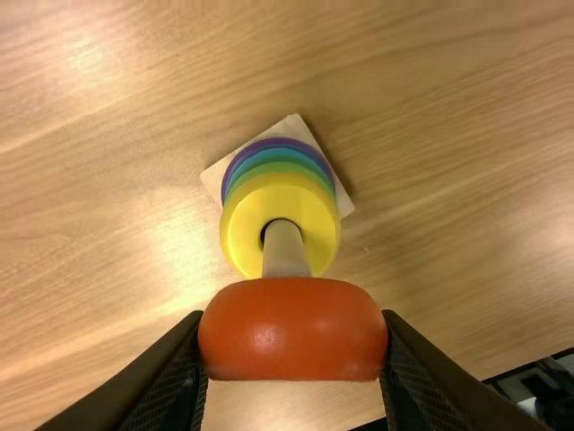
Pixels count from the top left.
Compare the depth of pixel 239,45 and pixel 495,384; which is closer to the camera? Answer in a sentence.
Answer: Comparing pixel 239,45 and pixel 495,384, the smaller distance from the camera belongs to pixel 239,45.
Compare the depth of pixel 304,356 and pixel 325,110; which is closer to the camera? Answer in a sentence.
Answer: Comparing pixel 304,356 and pixel 325,110, the smaller distance from the camera belongs to pixel 304,356.
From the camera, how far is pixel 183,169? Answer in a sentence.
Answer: The camera sees pixel 183,169 at a depth of 0.266 m.
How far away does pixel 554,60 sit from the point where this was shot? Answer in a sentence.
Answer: Relative to the camera, pixel 554,60 sits at a depth of 0.263 m.
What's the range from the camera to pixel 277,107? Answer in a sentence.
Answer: Relative to the camera, pixel 277,107 sits at a depth of 0.260 m.
